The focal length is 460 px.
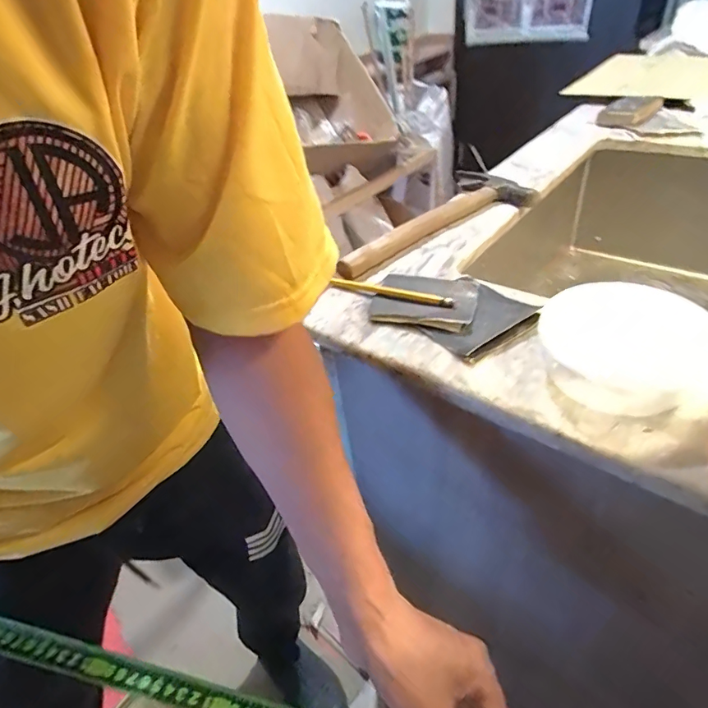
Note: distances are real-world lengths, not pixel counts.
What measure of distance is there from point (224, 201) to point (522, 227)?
80.5 centimetres

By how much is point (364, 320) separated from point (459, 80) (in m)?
2.37

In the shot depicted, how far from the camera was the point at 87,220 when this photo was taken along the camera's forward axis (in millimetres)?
196

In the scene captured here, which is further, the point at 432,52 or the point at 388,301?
the point at 432,52

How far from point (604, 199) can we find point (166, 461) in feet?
2.72

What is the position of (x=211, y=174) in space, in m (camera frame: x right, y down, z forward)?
(-0.070, -0.089, 0.228)

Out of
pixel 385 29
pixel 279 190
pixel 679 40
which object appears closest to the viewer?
pixel 279 190

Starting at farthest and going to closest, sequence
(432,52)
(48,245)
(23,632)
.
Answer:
(432,52) > (23,632) > (48,245)

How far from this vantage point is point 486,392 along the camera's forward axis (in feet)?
1.15

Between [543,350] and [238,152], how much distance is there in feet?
0.90

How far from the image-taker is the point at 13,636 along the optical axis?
0.36 m

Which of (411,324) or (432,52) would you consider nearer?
(411,324)

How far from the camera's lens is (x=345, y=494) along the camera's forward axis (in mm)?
317

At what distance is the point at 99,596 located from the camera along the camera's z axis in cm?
60.9

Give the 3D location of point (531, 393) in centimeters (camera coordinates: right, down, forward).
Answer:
(13.3, 2.9, 34.4)

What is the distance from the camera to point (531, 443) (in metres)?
0.34

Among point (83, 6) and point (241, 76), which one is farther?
point (241, 76)

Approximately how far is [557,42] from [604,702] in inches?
91.23

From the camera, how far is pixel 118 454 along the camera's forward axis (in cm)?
38.5

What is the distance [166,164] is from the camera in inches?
8.57

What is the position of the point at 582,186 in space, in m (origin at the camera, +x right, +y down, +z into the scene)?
(0.401, -0.293, 0.807)

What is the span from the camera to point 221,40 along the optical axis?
0.20 m

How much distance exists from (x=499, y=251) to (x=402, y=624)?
817 millimetres
